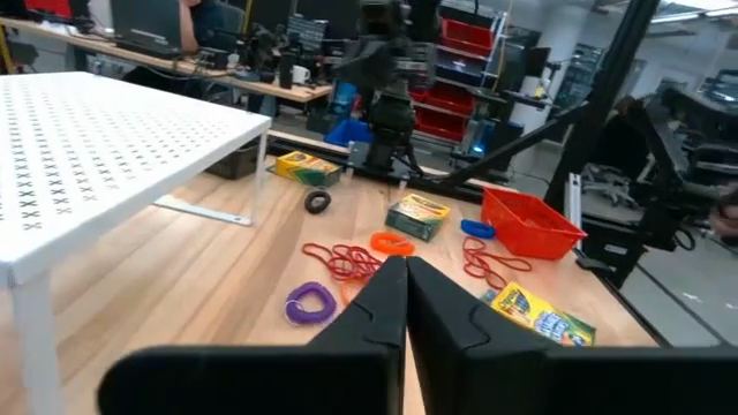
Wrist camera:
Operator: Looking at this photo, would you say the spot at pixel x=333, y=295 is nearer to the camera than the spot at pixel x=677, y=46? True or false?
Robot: True.
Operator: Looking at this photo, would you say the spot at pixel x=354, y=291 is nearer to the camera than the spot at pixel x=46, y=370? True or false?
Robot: False.
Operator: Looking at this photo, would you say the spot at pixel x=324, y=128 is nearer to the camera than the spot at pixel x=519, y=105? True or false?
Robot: True.
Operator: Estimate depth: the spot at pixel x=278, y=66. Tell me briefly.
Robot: About 6.8 feet from the camera.
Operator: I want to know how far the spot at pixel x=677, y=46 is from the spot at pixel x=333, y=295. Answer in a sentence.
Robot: They're about 16.9 feet apart.
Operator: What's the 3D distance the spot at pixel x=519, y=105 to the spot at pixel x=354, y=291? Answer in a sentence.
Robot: My estimate is 12.3 feet.
